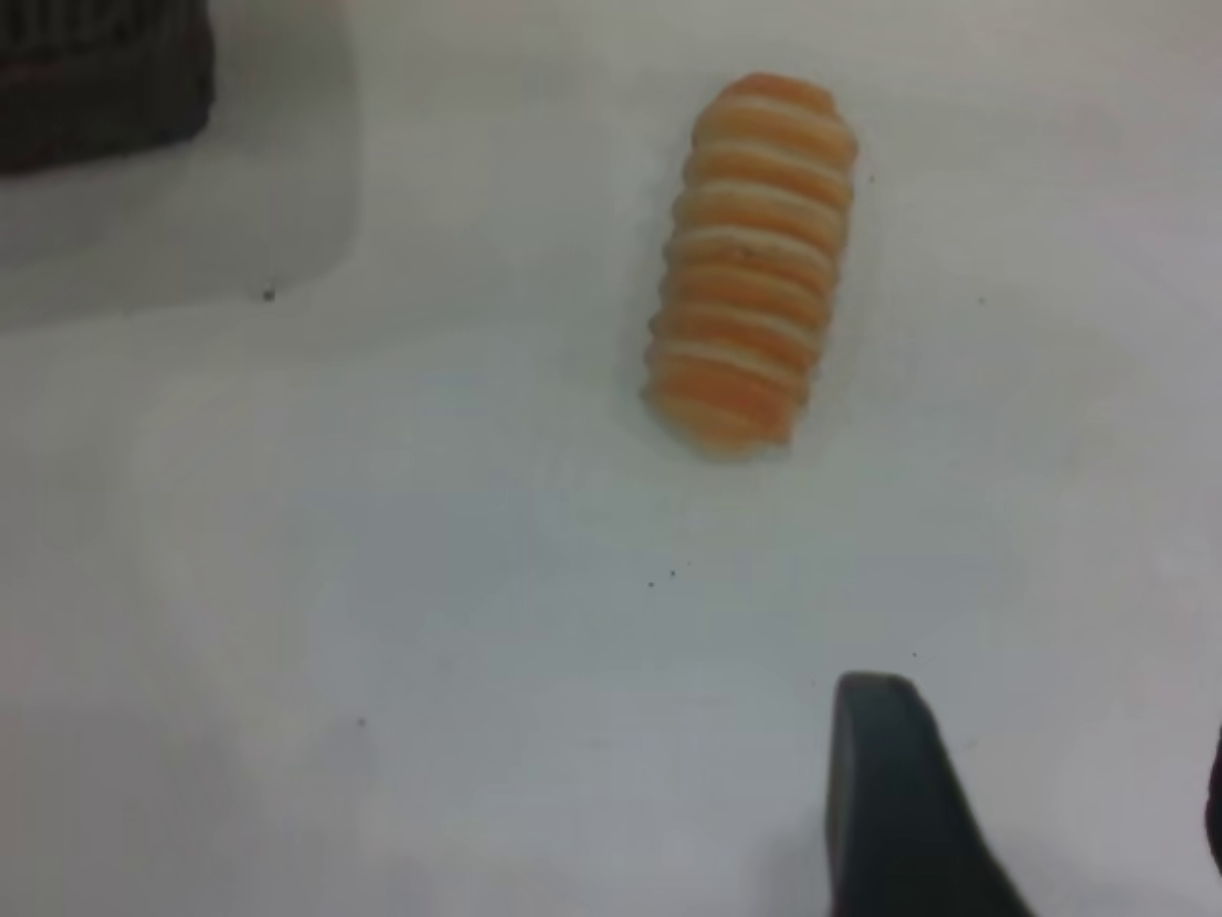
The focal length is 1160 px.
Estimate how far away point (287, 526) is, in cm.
43.4
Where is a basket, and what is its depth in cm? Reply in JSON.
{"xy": [96, 86], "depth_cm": 45.4}
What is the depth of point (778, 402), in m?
0.402
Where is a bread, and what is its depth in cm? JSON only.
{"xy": [749, 258], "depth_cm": 40.8}
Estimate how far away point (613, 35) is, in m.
0.492
